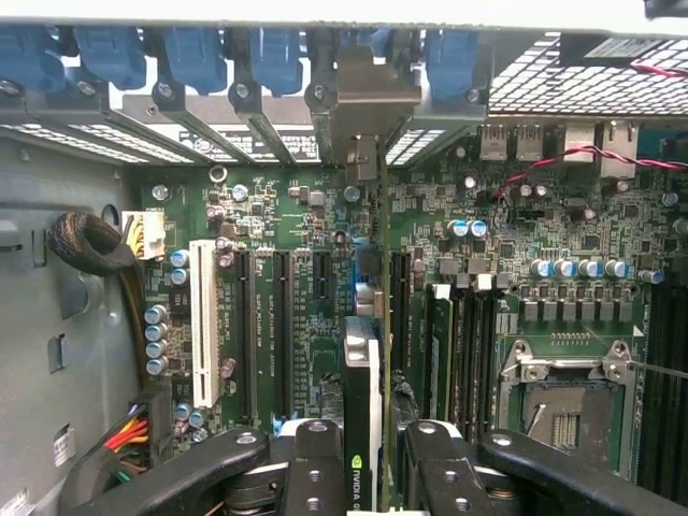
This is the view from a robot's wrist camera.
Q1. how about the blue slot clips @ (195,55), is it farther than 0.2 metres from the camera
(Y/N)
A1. N

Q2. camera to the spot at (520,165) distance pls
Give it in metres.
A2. 0.217 metres

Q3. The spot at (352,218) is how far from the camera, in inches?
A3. 8.8 inches

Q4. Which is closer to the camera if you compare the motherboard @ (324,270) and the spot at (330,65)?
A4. the spot at (330,65)

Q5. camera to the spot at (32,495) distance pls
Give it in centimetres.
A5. 15.4 centimetres

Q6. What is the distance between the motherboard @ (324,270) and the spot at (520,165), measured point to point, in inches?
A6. 4.5 inches

